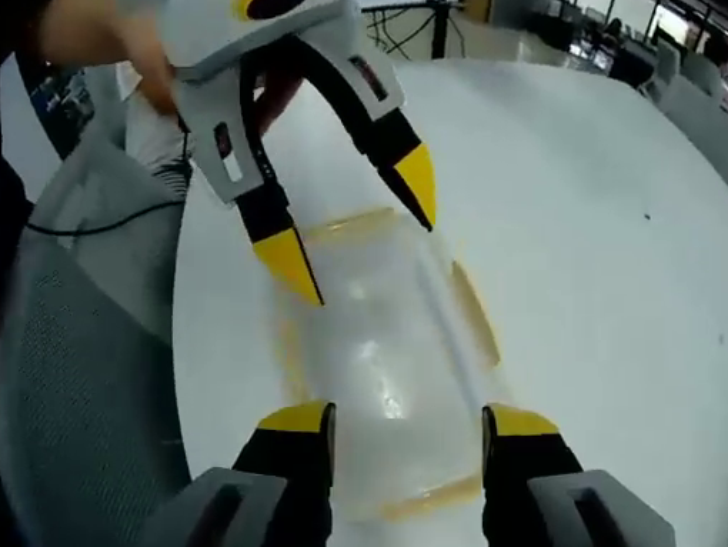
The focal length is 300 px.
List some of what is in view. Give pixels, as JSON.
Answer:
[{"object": "clear plastic food container", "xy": [384, 356]}, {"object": "grey office chair", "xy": [82, 356]}]

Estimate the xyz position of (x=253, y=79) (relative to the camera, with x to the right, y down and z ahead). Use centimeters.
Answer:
(-5.5, -9.1, 11.5)

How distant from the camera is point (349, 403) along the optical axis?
0.696 feet

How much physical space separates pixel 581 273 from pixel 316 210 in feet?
0.92

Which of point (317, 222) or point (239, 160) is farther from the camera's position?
point (317, 222)

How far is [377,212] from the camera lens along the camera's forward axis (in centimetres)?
29.9

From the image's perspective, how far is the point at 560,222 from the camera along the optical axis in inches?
11.02

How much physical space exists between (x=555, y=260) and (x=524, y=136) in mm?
220

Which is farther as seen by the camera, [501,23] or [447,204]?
[501,23]

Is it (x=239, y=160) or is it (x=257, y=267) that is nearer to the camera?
(x=239, y=160)

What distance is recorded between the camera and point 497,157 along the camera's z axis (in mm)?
336

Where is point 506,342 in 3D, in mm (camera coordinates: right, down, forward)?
(115, 57, 223)

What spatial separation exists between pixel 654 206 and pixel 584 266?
0.759ft

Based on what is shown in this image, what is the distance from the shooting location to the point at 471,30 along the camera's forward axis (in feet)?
8.95

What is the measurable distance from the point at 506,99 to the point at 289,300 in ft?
1.57

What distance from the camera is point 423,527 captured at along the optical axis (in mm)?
158

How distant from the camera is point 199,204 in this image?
1.099ft

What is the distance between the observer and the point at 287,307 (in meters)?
0.26
